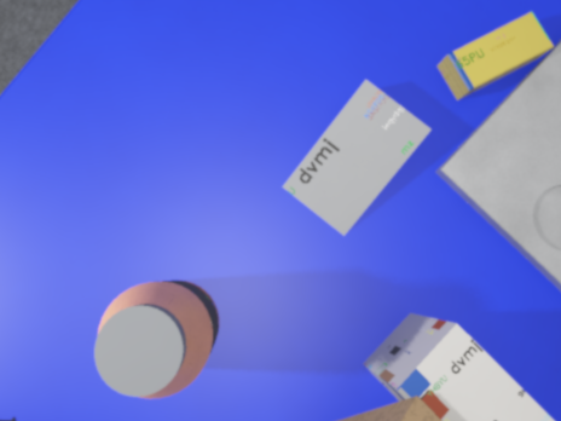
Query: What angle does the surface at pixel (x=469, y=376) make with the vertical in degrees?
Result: 90 degrees
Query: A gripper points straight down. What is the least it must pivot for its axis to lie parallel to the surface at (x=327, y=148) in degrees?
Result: 69 degrees
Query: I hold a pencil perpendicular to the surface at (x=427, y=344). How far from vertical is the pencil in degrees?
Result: 90 degrees
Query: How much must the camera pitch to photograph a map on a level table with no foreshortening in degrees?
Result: 7 degrees
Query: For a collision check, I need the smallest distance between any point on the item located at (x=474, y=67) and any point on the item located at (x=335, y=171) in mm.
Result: 33 mm
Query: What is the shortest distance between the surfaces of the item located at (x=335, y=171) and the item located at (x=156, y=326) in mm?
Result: 70 mm
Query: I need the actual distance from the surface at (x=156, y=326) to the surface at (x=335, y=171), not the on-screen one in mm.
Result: 155 mm
